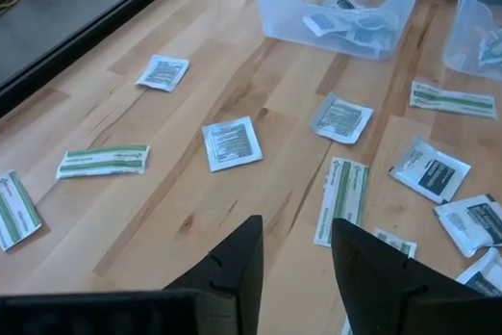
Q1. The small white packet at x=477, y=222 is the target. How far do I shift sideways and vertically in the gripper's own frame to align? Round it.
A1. right by 6 inches; down by 3 inches

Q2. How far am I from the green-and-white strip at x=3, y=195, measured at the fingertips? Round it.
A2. 13 inches

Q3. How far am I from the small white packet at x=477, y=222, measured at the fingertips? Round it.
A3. 8 inches

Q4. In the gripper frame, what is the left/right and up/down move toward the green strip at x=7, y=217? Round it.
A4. left by 10 inches; down by 3 inches

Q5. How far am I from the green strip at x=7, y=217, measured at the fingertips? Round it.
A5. 12 inches

